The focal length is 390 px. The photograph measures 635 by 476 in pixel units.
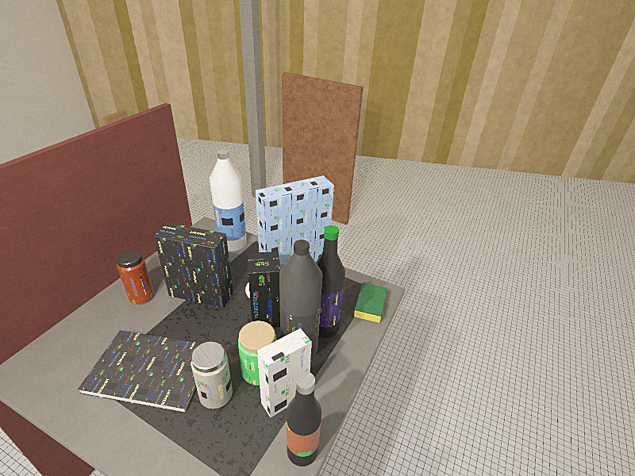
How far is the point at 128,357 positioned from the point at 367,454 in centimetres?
99.3

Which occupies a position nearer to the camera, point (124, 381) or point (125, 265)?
point (124, 381)

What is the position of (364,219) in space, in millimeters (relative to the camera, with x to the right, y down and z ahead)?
(323, -128, 2692)

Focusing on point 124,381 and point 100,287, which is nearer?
point 124,381

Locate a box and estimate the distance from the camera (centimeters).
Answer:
[264,287], 89.7 centimeters

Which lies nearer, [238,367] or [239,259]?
[238,367]

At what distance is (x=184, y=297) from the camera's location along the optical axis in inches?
41.04

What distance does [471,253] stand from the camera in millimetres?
2441

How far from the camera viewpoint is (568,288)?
7.296 ft

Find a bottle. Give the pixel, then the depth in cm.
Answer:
(228, 201), 111.5 cm

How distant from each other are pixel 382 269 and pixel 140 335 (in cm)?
157.7

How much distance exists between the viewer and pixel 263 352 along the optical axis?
71.2cm

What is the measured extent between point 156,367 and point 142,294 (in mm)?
225

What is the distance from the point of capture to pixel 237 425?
783mm

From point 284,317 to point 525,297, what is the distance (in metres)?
1.787

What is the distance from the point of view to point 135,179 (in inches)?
45.04

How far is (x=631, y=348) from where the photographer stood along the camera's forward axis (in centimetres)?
190.0

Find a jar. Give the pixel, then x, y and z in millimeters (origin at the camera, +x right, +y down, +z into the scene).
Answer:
(249, 347), at (-135, 217, 782)

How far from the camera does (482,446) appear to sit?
4.906ft

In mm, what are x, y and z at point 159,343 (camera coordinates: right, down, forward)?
(-367, 245, 911)
